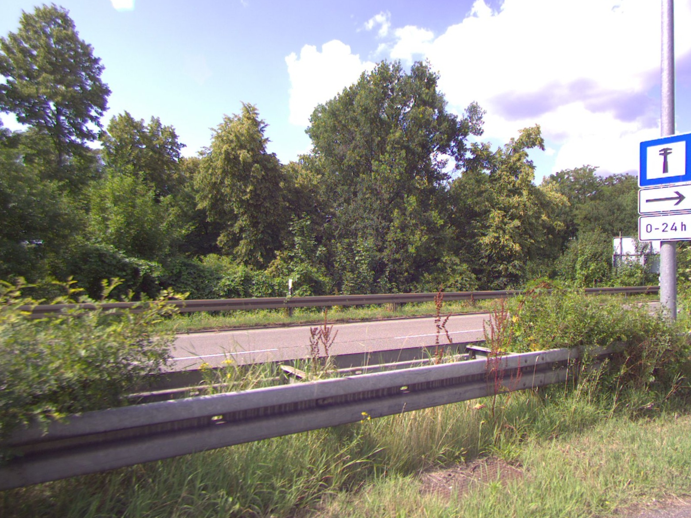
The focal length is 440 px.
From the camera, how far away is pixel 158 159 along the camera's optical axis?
42.0m

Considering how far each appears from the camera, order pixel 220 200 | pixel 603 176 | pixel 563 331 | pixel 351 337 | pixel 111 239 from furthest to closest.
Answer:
pixel 603 176, pixel 220 200, pixel 111 239, pixel 351 337, pixel 563 331

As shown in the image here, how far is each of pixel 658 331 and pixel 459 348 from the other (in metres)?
3.88

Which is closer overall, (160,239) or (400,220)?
(160,239)

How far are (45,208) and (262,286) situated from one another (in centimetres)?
718

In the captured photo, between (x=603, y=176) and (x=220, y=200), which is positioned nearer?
(x=220, y=200)

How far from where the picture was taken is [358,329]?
1132cm

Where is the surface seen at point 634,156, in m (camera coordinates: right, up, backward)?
(3.91, 1.34, -5.83)

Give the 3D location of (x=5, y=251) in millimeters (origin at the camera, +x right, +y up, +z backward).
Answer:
(-9617, 189, -12562)

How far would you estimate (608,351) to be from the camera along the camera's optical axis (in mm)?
4359

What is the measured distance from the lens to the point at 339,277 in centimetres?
2163

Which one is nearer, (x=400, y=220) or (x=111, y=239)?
(x=111, y=239)

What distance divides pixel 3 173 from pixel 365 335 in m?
10.9

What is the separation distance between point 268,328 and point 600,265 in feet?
74.7

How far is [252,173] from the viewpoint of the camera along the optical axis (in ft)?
89.7

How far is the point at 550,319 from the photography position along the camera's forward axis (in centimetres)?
421

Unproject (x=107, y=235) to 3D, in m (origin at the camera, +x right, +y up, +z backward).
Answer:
(-8.14, 0.79, -15.13)

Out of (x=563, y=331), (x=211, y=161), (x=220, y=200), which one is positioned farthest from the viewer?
(x=220, y=200)

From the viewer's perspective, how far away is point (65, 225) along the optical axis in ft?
45.0

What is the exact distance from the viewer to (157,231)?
1707cm

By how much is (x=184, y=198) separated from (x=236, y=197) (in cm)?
761

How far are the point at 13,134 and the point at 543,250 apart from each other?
170 feet

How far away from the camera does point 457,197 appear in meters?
31.4
